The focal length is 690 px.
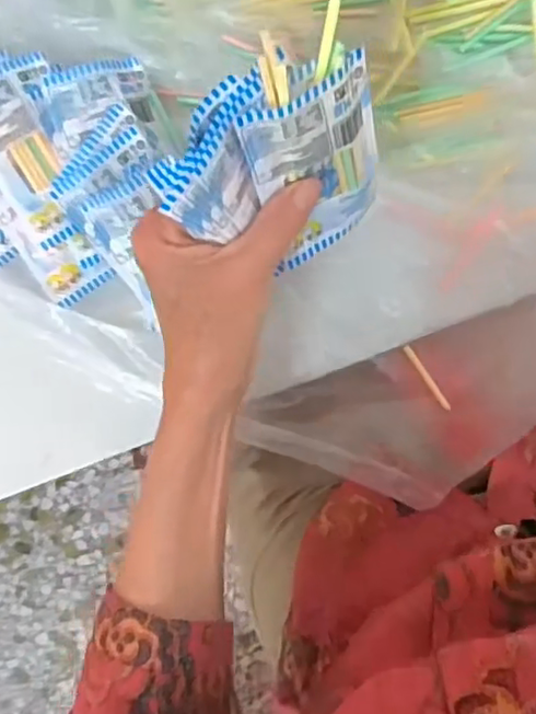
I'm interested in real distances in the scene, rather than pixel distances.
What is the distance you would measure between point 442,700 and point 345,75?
25.4 centimetres

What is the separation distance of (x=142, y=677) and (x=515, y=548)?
0.624 feet

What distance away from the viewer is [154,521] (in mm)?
338

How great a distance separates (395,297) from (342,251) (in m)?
0.044

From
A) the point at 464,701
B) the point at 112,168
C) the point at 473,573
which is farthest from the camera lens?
the point at 112,168

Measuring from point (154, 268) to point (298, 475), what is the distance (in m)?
0.262

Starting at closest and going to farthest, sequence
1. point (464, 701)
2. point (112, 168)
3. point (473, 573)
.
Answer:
1. point (464, 701)
2. point (473, 573)
3. point (112, 168)

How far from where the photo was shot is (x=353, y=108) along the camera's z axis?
0.302 meters

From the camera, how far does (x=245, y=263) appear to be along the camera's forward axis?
0.317 meters

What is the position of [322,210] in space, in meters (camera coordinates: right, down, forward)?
(0.028, -0.074, 0.347)

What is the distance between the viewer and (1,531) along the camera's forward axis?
43.92 inches

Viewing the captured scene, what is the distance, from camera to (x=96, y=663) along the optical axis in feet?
1.115

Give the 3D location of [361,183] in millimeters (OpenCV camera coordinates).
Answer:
(47, -87, 343)

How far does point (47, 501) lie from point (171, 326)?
0.881m

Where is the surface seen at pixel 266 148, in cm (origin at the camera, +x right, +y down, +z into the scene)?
(-0.1, -9.1, 29.8)

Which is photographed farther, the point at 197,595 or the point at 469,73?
the point at 469,73

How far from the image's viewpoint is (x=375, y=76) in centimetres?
41.7

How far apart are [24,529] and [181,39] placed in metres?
0.905

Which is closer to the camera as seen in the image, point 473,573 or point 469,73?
point 473,573

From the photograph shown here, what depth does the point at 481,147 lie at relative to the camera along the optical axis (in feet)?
1.336

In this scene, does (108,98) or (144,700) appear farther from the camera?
(108,98)

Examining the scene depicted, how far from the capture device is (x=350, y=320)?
431 millimetres

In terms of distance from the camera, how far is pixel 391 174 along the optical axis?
1.384ft
